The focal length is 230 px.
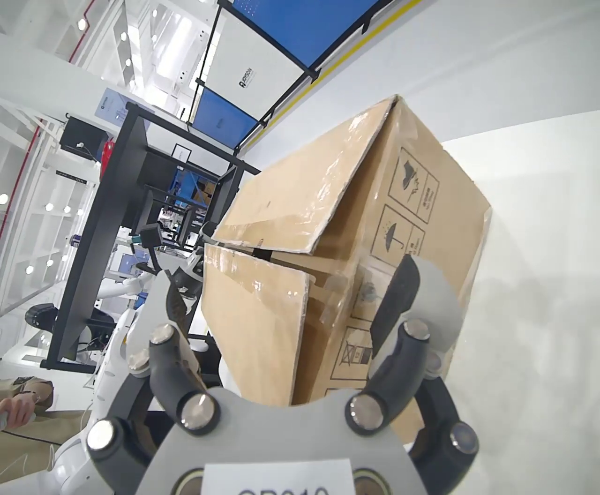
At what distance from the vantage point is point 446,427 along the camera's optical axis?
6.6 centimetres

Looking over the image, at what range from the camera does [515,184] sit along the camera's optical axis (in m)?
0.205

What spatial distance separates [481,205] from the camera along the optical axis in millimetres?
210

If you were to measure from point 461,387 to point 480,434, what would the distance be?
0.036 m

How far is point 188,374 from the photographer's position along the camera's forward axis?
0.068 metres

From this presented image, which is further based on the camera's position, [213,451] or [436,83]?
[436,83]

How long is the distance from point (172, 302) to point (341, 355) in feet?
0.318

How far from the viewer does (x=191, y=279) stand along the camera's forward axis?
0.410 meters

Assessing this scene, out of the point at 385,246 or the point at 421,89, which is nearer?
the point at 385,246

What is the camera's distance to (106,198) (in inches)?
25.33

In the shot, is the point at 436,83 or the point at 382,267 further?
the point at 436,83

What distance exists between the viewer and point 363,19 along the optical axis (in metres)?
1.857

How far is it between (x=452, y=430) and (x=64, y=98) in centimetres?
444.9

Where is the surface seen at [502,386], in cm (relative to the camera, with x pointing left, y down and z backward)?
(-16.9, 11.3, -17.4)

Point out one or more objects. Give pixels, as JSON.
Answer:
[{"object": "cardboard box", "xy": [300, 201]}]

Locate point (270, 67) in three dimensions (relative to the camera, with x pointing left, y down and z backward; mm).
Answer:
(285, -2104, -2560)

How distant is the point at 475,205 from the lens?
0.204 m

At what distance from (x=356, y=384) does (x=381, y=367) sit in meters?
0.091
